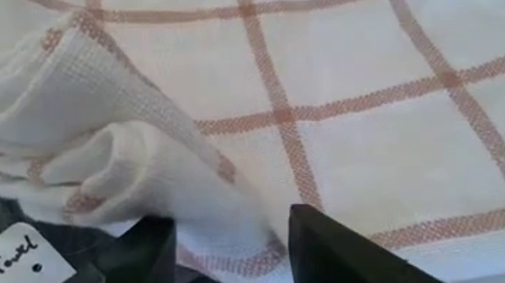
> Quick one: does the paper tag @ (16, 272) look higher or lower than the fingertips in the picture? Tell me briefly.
The paper tag @ (16, 272) is lower in the picture.
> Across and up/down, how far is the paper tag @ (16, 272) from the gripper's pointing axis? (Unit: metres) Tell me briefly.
Move 0.062 m to the left and 0.022 m down.
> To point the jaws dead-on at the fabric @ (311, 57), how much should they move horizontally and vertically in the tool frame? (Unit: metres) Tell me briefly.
You'd move 0.036 m to the right and 0.025 m up.
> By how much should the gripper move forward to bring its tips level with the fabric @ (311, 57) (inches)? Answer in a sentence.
Ignoring sideways offset, the fabric @ (311, 57) is ahead of the fingertips along the gripper's pointing direction by 3.7 in.
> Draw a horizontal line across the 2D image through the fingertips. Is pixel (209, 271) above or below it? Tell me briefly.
In the 2D image, pixel (209, 271) is below the fingertips.
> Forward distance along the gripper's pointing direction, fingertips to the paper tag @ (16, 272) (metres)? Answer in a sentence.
In the pointing direction, the distance still to close between the jaws and the paper tag @ (16, 272) is 0.013 m.
